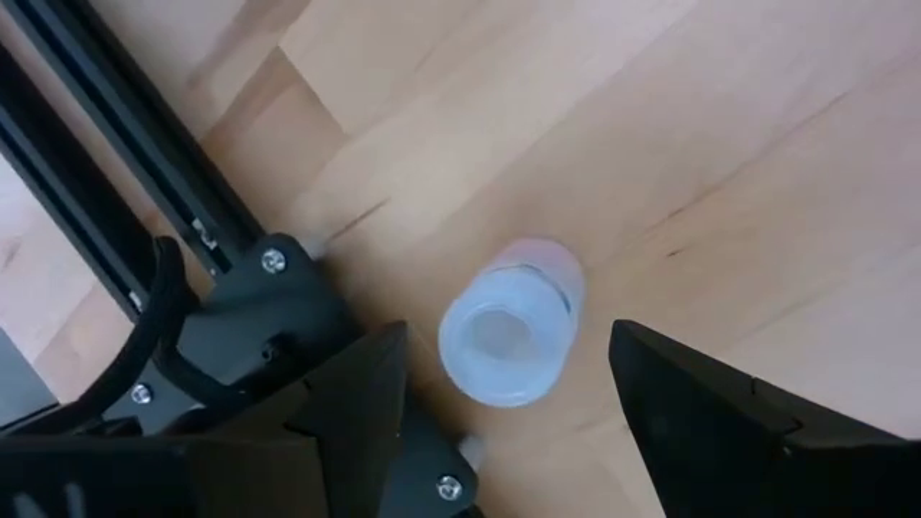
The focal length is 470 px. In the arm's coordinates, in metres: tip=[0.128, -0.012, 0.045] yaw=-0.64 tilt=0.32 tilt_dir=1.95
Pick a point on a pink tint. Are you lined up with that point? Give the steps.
Pink tint: pixel (513, 334)
Going straight down, the gripper lands at: (510, 339)
Offset right in the image ≈ 0.001 m
Offset up in the image ≈ 0.001 m
Image right, in the arm's axes = (cos(yaw), sin(yaw)) = (cos(-0.64), sin(-0.64)) = (0.802, -0.597)
Image up, in the arm's axes = (-sin(yaw), cos(yaw)) = (0.597, 0.802)
Move = offset right * image right + offset up * image up = 0.001 * (0.802, -0.597) + 0.001 * (0.597, 0.802) = (0.001, 0.000) m
New position = tip + move = (0.128, -0.012) + (0.001, 0.000) = (0.129, -0.012) m
Distance to move = sqrt(0.001^2 + 0.000^2) = 0.001 m
Lined up (within 0.02 m)? 0.001 < 0.02, so yes
